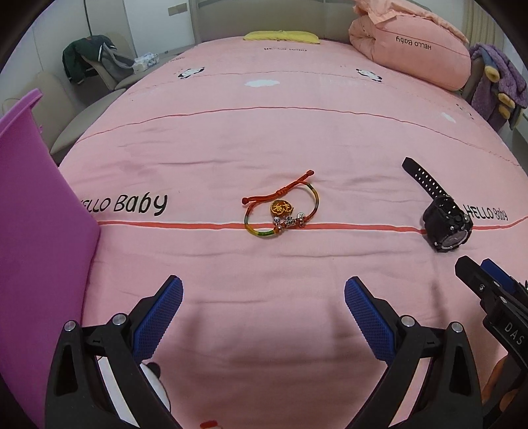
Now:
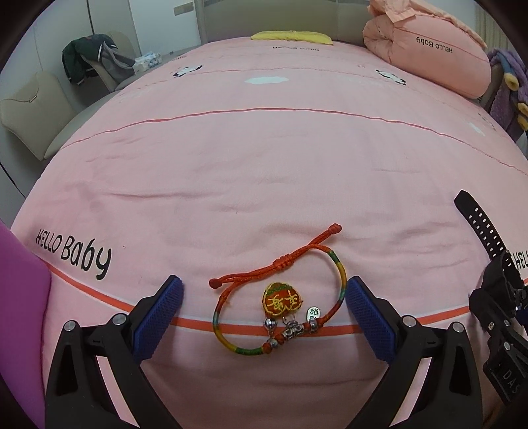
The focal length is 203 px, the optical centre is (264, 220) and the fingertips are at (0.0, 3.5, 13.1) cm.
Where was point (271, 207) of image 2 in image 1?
[273, 165]
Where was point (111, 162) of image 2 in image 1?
[149, 145]
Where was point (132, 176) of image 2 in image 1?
[173, 152]
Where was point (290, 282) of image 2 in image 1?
[286, 200]
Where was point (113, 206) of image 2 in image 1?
[162, 170]
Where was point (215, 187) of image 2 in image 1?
[238, 156]
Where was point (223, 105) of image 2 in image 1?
[231, 104]
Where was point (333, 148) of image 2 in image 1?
[311, 133]
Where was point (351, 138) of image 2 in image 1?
[324, 126]
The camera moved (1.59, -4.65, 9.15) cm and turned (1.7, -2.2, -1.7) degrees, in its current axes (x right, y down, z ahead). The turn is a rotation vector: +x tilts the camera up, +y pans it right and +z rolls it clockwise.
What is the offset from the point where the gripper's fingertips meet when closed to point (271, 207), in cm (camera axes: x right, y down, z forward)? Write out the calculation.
Match in image 1: (273, 165)
Lens distortion: too large to triangulate
Depth ~ 13.7 cm
Right of the camera = (x - centre x) * depth / focal length = (271 - 264) * 13.7 / 203 = 0.5 cm
Down from the camera = (y - centre y) * depth / focal length = (207 - 220) * 13.7 / 203 = -0.9 cm
From the fingertips = (right, down, depth) - fingertips = (0.5, -0.9, 13.7) - (0.0, 3.5, 13.1) = (0.5, -4.4, 0.6) cm
If I closed now, would that point be between the fingertips? no
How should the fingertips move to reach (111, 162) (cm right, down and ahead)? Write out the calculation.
Match in image 1: (149, 145)
Lens distortion: too large to triangulate
Depth ~ 18.9 cm
Right of the camera ~ -18.8 cm
Down from the camera ~ -7.1 cm
From the fingertips = (right, down, depth) - fingertips = (-18.8, -7.1, 18.9) - (0.0, 3.5, 13.1) = (-18.8, -10.6, 5.8) cm
If I closed now, would that point be between the fingertips? no
